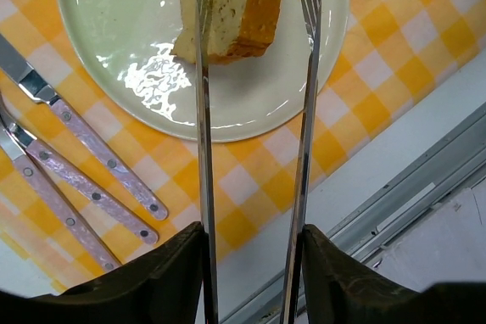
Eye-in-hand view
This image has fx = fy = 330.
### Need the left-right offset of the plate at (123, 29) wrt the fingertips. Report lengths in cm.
9.9 cm to the left.

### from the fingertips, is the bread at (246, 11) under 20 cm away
Yes.

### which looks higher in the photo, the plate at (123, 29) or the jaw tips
The plate at (123, 29).

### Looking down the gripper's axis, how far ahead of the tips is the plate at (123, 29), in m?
Approx. 0.163 m.

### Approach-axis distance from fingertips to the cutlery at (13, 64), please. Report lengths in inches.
Approx. 5.4 in.

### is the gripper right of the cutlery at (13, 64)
Yes.

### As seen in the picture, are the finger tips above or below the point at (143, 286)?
Above.

